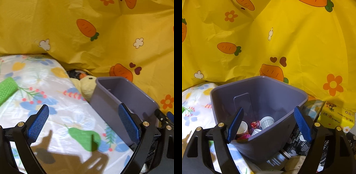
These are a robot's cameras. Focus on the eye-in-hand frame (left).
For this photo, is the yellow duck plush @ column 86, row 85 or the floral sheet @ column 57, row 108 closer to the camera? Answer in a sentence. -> That's the floral sheet.
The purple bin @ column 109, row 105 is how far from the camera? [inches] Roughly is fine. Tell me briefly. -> About 9 inches from the camera.
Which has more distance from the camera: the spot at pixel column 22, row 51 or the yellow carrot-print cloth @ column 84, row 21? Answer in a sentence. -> The yellow carrot-print cloth @ column 84, row 21 is further away.
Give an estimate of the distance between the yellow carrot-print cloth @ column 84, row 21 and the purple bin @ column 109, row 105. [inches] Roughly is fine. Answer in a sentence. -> My estimate is 17 inches.
